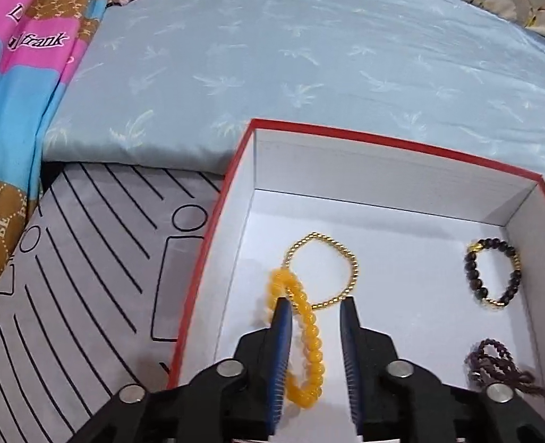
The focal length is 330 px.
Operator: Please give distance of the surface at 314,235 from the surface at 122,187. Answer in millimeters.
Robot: 160 millimeters.
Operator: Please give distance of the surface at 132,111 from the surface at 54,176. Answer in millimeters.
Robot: 102 millimeters.
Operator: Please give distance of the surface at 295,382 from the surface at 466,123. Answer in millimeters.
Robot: 292 millimeters.
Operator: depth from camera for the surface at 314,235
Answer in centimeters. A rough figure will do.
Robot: 23 centimeters.
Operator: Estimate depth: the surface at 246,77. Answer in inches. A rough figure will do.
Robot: 12 inches.
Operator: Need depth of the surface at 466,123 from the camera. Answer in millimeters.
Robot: 283 millimeters.
